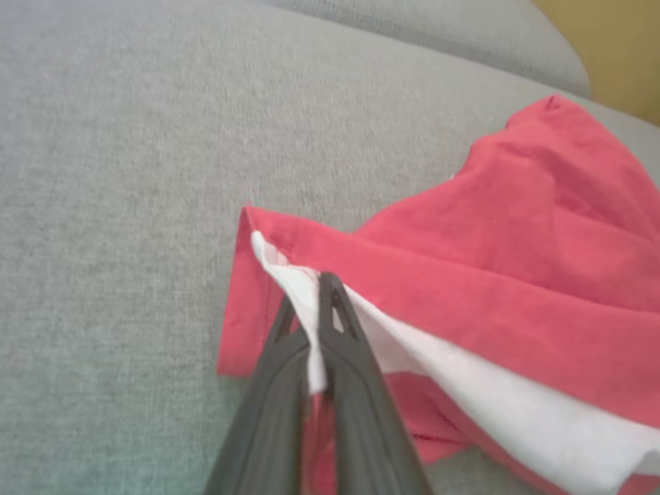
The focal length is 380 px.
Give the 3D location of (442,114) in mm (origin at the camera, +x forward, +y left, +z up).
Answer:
(255, -76, 90)

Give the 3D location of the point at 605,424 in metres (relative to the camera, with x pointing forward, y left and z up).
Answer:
(0.126, -0.093, -0.060)

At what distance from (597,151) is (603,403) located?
0.469ft

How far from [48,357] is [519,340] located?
0.485 feet

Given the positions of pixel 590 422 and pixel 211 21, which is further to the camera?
pixel 211 21

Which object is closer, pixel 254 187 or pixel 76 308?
pixel 76 308

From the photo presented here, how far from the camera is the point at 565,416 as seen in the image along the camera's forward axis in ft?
0.404

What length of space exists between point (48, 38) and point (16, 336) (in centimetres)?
15.9

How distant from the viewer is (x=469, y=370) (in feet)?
0.391

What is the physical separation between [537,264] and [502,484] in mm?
81

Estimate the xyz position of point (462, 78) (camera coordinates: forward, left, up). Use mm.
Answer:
(315, -110, 140)

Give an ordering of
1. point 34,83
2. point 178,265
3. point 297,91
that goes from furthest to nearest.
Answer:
point 297,91 → point 34,83 → point 178,265

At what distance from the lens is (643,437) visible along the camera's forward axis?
4.95 inches

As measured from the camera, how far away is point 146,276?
0.126 m

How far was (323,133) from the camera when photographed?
0.654 feet

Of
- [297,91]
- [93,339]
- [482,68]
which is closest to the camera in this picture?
[93,339]

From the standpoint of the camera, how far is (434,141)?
0.231 metres

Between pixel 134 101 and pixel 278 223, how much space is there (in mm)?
107

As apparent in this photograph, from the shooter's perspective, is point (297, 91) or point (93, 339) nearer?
point (93, 339)

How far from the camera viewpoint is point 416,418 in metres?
0.124

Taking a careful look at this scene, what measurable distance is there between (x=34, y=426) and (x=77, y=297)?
39 mm

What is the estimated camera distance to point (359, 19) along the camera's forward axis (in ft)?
1.528

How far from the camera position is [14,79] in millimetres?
155
